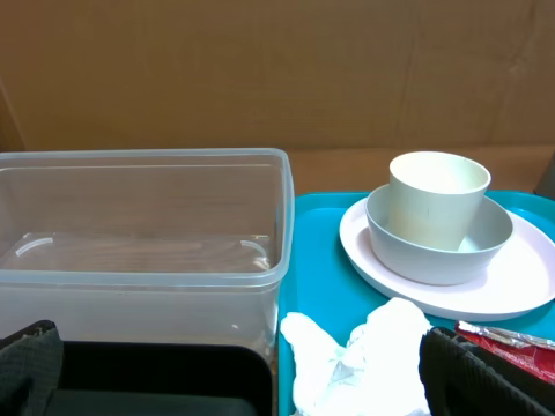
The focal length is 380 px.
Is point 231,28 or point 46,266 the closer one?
point 46,266

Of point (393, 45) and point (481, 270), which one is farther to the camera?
point (393, 45)

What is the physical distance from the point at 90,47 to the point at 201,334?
49.8 cm

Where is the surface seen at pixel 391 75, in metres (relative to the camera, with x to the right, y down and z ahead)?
(0.164, -0.193, 0.562)

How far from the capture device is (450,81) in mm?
566

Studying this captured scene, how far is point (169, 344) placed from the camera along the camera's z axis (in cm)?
23.4

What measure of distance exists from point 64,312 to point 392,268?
263 millimetres

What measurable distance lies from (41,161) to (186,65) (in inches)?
10.76

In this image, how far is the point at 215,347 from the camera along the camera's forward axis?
0.233 meters

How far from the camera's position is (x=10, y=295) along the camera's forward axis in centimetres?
22.8

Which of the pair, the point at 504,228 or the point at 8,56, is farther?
the point at 8,56

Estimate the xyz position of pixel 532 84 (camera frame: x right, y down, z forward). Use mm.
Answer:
(364, -177, 570)

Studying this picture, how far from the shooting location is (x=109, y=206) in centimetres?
39.8

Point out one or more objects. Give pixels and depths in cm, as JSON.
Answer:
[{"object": "pale plate", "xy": [537, 266], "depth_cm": 33.7}, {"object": "white bowl", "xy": [436, 254], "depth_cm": 30.3}, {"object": "small cup", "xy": [437, 198], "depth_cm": 29.7}]

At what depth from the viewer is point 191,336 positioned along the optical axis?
255mm

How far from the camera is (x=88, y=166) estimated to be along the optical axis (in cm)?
37.3

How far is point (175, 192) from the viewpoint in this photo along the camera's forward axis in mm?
391

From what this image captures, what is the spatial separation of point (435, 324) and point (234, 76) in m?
0.434
